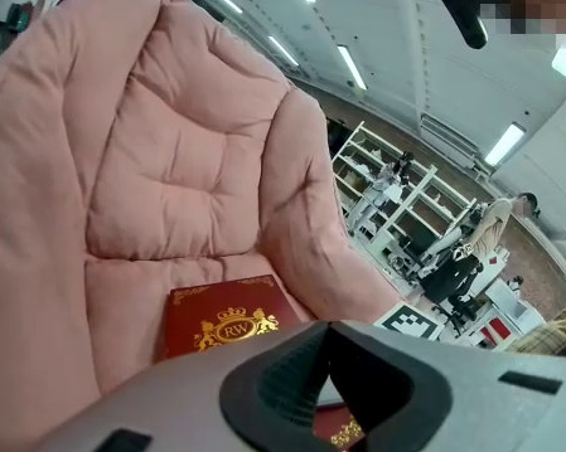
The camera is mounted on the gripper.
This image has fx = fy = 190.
What's the range from the camera to the surface at (412,105)? Reply in plain English.
Answer: Looks like 2.79 m.
What's the camera depth reading for the surface at (445,178)? Reply in plain English.
Answer: It's about 2.97 m away.
Looking at this photo, is the surface at (255,248) farther from the camera than the surface at (456,168)? Yes or no?
Answer: no
From the camera's point of view, is the surface at (427,141) or the surface at (443,139) farther away? Reply in plain English.
Answer: the surface at (427,141)
What's the z-distance of the surface at (431,178) from the camera? Reply in plain English.
Answer: I'd estimate 2.92 m.
How long would a straight line from the surface at (427,141) to the surface at (445,178) be? Reply in plain English.
Answer: Roughly 0.97 m in a straight line.
Roughly how far is the surface at (443,139) from the surface at (255,248) in the actual scene? Reply in plain English.
Answer: That's roughly 4.26 m.
